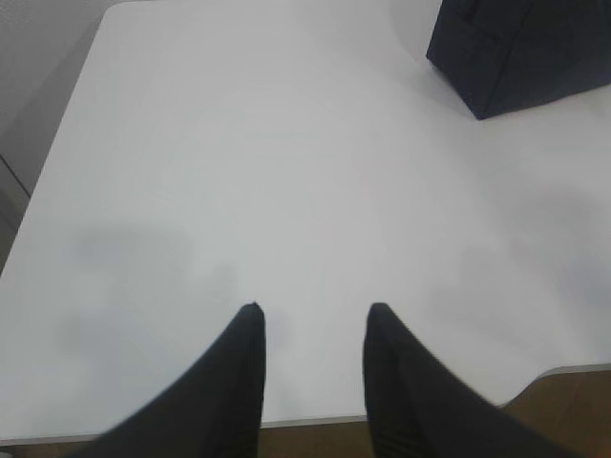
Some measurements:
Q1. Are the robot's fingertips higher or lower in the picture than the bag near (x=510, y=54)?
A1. lower

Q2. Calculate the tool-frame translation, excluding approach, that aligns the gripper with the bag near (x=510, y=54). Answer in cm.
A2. right: 19.4cm, then up: 5.5cm

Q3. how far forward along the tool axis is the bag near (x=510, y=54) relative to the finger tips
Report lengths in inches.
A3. 15.3in

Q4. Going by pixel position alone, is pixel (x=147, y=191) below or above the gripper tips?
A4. above

